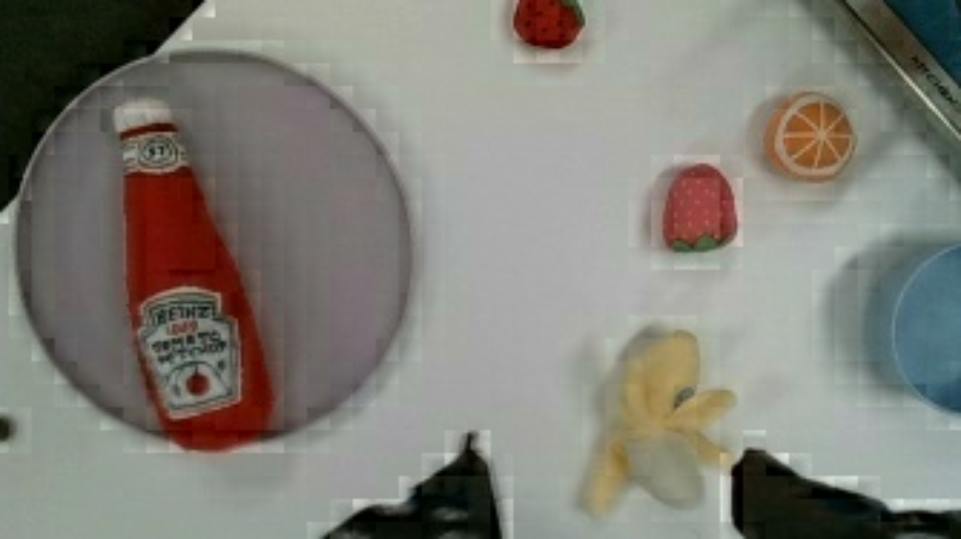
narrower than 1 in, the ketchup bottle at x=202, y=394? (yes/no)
no

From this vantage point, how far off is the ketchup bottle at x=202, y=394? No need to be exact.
0.53 m

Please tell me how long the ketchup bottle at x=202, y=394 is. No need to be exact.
0.23 m

